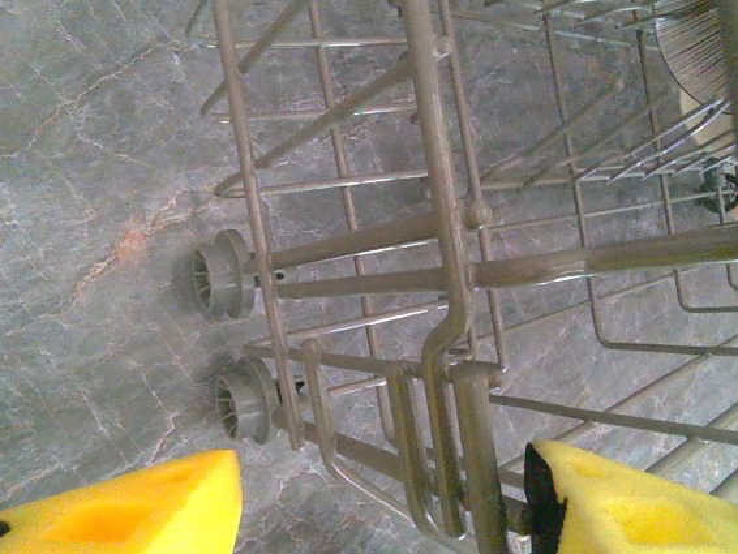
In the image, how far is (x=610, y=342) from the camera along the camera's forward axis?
0.38 metres

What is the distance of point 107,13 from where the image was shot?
8.16 inches

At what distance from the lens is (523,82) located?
350mm

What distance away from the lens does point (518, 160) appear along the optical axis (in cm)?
33.4

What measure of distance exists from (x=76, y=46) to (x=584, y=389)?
353mm

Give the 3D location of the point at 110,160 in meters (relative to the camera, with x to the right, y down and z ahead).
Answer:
(-0.103, -0.046, 0.203)

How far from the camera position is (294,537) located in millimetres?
231

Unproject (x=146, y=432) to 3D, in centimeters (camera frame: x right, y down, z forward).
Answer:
(-8.8, 6.2, 20.2)

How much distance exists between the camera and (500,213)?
12.80 inches

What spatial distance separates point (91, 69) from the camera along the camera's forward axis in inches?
7.96

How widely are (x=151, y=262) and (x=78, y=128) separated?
0.06m

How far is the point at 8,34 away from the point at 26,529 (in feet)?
0.64

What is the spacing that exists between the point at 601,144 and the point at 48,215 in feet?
1.23

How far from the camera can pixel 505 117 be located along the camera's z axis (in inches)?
13.25

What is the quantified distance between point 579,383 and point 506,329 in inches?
3.29

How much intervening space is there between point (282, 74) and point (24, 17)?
0.342 feet

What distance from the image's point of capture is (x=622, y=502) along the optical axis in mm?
69

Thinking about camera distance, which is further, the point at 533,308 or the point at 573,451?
the point at 533,308

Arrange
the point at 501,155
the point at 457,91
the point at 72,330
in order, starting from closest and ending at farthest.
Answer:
1. the point at 72,330
2. the point at 457,91
3. the point at 501,155

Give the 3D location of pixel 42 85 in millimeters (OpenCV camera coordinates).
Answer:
(-123, -72, 192)

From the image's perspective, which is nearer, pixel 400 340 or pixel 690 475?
pixel 400 340

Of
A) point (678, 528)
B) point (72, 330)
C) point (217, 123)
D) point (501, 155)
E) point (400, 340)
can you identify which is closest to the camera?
point (678, 528)

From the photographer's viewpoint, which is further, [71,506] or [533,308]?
[533,308]
